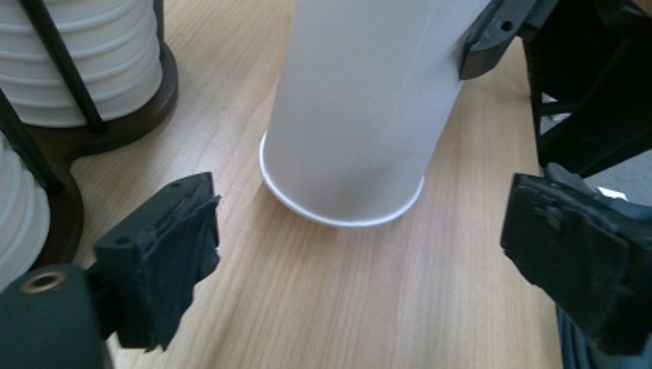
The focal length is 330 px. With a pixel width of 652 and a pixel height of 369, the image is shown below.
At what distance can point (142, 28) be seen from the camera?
15.7 cm

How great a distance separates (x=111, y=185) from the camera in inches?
6.80

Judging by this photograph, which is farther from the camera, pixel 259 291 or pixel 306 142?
pixel 259 291

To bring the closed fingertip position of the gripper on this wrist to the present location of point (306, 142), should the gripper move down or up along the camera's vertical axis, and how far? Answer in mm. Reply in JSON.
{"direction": "up", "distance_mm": 20}

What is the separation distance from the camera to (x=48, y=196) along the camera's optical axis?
0.490 ft

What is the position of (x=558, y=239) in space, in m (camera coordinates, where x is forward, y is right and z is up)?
(0.074, 0.052, -0.012)

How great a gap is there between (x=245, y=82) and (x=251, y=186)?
0.272 ft

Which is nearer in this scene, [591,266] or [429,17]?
[591,266]

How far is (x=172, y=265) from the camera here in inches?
2.71

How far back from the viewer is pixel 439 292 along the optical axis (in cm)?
20.4

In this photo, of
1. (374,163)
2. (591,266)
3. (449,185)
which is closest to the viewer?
(591,266)

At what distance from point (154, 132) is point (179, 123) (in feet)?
0.050

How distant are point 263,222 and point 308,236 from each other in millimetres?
27

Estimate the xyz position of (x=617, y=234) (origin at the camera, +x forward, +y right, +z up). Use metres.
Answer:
(0.063, 0.055, -0.009)

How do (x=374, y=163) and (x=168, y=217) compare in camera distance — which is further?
(x=374, y=163)

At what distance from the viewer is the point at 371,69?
0.114m

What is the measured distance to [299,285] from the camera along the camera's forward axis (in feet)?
0.588

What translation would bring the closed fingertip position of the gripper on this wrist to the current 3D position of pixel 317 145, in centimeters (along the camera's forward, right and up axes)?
(2.8, -1.3, 1.8)

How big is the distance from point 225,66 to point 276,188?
0.395ft

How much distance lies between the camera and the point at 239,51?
0.811 feet

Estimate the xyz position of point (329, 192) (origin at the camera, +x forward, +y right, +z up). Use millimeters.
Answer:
(152, 2, -4)

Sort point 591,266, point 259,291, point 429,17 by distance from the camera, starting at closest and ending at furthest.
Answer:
point 591,266
point 429,17
point 259,291

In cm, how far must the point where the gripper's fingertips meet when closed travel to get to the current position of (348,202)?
4.2

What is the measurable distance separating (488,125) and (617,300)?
0.269 metres

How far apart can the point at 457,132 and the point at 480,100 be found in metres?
0.061

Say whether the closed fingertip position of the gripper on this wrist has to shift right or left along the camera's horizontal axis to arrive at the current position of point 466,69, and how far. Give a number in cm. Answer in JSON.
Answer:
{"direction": "right", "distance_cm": 3.8}

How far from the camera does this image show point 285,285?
177 mm
